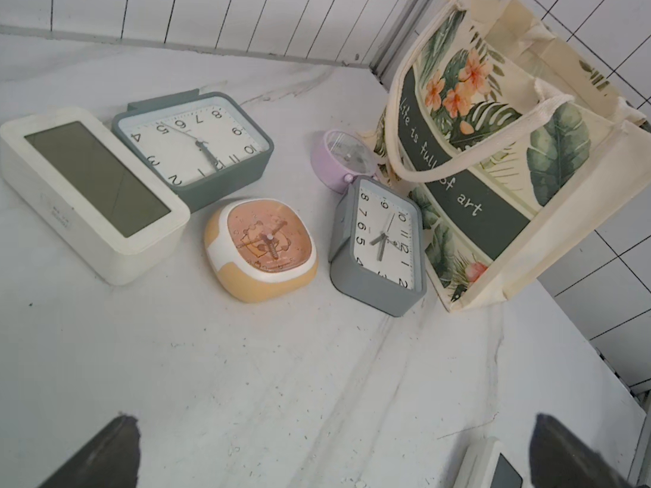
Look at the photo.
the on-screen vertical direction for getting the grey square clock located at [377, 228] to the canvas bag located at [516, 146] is up
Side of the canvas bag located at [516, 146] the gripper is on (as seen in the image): left
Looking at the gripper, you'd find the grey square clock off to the right in this shot.
